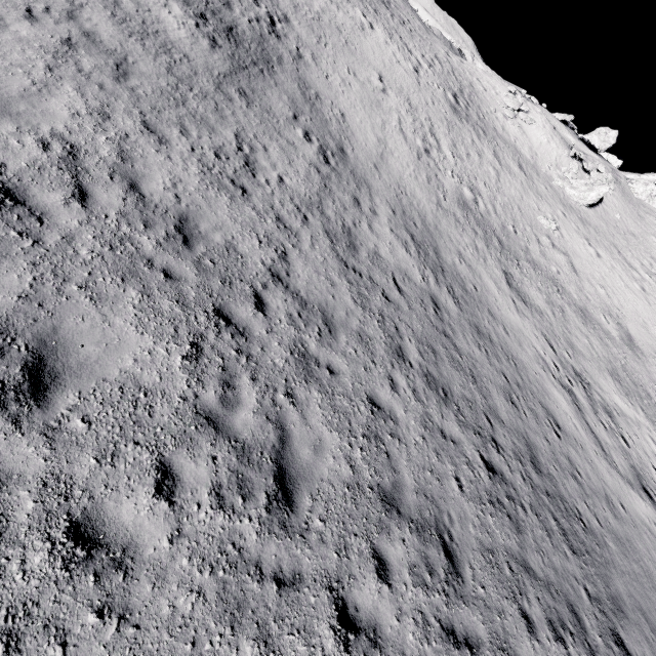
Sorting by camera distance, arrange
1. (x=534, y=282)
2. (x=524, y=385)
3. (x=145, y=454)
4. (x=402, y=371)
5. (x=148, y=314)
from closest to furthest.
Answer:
(x=145, y=454) → (x=148, y=314) → (x=402, y=371) → (x=524, y=385) → (x=534, y=282)

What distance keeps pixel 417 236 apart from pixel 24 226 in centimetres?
1330

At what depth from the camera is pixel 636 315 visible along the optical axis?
80.2 ft

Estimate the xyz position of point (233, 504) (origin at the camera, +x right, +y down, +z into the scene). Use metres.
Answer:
(-1.50, 2.80, 5.20)

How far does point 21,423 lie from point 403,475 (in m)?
6.84

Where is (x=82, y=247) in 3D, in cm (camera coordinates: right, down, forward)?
(-453, -148, 605)

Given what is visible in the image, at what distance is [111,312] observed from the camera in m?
5.72

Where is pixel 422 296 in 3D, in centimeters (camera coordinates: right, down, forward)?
(360, -119, 1245)

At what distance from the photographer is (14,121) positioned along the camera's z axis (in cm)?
661

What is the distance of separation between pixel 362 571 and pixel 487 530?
394cm

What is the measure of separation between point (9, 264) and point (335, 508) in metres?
6.87

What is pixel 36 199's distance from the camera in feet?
19.8

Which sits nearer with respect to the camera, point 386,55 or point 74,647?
point 74,647

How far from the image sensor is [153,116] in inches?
351

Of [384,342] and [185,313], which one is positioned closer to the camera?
[185,313]

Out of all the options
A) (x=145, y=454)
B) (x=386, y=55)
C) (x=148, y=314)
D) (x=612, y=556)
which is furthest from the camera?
(x=386, y=55)

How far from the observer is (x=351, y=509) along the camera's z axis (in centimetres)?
626

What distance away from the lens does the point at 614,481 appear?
43.0 feet

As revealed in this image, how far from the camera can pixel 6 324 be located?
15.8 feet

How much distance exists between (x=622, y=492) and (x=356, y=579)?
13.5 meters

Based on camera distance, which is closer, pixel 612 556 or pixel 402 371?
pixel 402 371

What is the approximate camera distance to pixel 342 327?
897cm

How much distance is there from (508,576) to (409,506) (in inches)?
121
